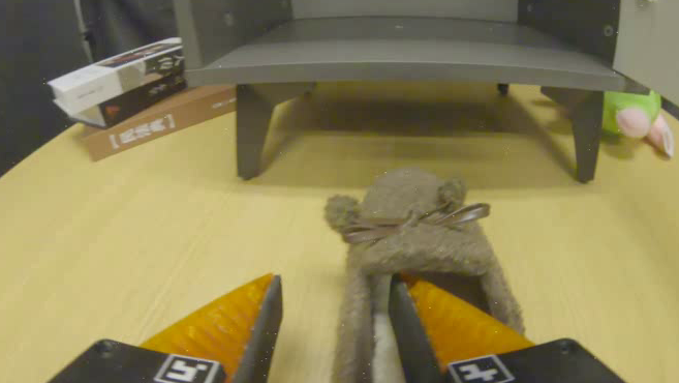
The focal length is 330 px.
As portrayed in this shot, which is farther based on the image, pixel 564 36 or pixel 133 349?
pixel 564 36

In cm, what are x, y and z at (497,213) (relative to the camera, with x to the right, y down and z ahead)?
(13.4, 2.5, 26.2)

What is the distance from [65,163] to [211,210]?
32.2 cm

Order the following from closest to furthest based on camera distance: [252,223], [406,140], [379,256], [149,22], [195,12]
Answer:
[379,256], [195,12], [252,223], [406,140], [149,22]

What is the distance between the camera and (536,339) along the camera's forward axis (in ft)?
0.519

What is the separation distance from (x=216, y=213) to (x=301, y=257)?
0.324ft

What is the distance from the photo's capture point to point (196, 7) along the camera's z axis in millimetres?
198

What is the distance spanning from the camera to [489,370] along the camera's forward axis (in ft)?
0.219

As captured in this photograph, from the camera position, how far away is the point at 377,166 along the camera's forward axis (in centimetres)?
33.5

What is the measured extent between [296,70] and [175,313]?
0.209 metres

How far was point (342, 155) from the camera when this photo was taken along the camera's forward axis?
358mm

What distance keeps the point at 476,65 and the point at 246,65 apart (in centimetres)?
15.9

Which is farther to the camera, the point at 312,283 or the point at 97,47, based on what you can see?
the point at 97,47

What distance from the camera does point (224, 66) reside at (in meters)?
0.215

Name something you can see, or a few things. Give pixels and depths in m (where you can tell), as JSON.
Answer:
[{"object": "wooden floor", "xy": [93, 237], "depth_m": 0.254}, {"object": "fuzzy brown slipper", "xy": [419, 237]}, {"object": "shoe cabinet", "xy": [403, 51]}]

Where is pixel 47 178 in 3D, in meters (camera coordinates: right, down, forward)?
(-0.429, 0.000, 0.346)

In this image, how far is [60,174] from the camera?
355 millimetres

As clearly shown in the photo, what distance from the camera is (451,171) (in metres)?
0.318
